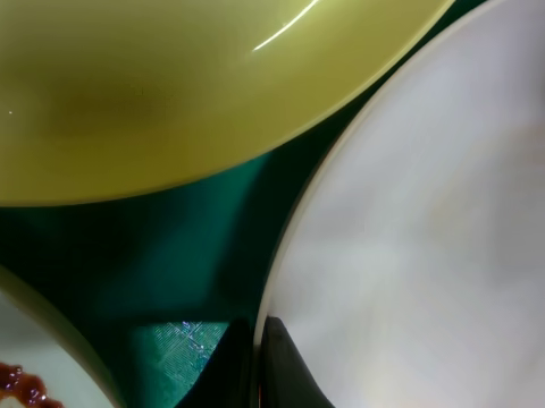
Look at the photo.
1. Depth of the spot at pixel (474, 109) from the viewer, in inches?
4.0 in
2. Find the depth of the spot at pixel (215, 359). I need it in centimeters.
6.9 cm
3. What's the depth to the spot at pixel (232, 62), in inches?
3.2 in
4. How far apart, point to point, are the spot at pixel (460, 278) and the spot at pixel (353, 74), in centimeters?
7.9 cm
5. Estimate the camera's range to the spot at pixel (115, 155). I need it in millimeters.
78 mm
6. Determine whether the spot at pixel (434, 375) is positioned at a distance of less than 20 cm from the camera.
yes
